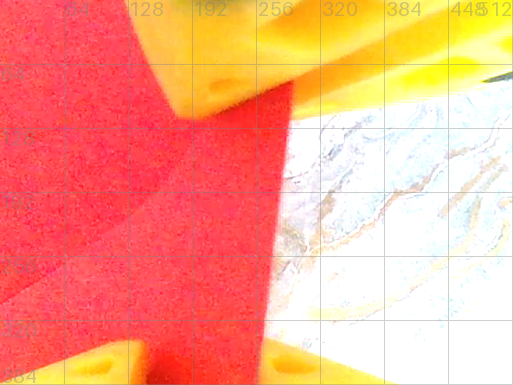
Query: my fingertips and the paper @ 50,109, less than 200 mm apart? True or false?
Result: True
